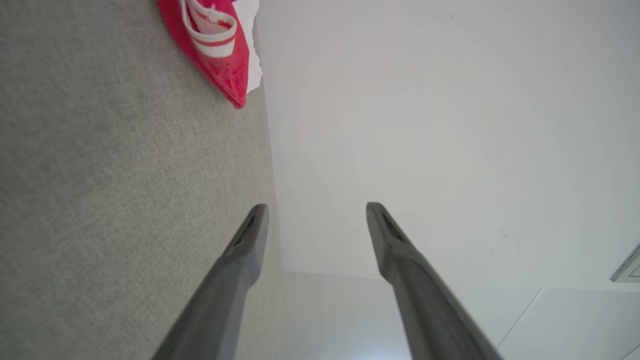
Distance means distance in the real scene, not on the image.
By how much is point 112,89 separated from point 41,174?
54 mm

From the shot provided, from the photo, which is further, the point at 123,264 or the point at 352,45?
the point at 352,45

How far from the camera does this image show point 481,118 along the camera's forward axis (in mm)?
511

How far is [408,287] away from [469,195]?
0.639m

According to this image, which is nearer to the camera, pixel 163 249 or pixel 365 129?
pixel 163 249

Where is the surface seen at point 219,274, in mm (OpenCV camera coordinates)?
(-28, 29, 72)

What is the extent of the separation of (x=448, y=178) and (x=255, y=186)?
18.68 inches

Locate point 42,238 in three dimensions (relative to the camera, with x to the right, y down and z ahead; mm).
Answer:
(-123, 29, 106)

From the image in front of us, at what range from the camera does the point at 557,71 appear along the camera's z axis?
429 millimetres

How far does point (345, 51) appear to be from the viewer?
50.6 cm

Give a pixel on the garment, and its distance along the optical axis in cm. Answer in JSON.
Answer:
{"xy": [220, 60], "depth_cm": 15.8}

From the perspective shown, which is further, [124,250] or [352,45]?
[352,45]

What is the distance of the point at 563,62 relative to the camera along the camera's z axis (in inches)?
16.48

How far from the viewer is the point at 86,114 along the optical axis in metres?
0.119

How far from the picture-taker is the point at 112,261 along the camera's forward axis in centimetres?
13.9

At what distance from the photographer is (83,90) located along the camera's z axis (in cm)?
11.6

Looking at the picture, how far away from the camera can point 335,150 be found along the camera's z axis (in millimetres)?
619

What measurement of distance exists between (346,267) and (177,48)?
0.793 metres
